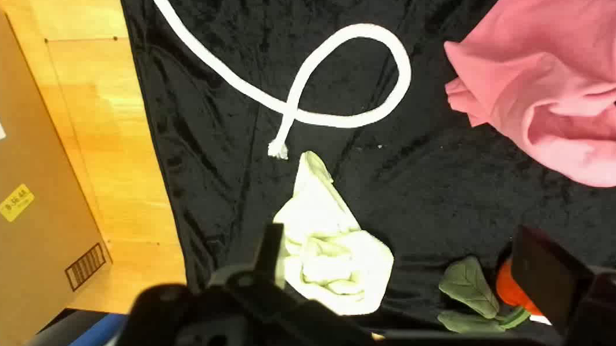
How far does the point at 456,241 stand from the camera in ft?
1.821

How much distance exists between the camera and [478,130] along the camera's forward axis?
49.4 centimetres

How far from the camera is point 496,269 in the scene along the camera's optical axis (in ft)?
1.828

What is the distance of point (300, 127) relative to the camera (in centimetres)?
53.9

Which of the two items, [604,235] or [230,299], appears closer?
[230,299]

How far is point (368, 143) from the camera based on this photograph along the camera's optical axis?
52.8cm

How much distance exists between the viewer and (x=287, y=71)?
515 millimetres

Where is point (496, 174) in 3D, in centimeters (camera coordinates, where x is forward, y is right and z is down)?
(50.9, 22.8, 0.1)

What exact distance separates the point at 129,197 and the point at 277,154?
0.822 ft

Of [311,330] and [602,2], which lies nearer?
[311,330]

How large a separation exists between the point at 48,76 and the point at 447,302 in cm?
63.4

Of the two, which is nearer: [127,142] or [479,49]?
[479,49]

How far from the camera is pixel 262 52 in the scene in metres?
0.513

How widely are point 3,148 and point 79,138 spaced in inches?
3.87

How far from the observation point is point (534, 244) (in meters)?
0.142

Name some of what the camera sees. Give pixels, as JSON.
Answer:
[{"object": "white rope", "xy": [335, 120]}]

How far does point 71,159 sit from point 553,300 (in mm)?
667

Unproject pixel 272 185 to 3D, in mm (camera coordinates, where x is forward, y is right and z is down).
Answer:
(579, -48, 17)
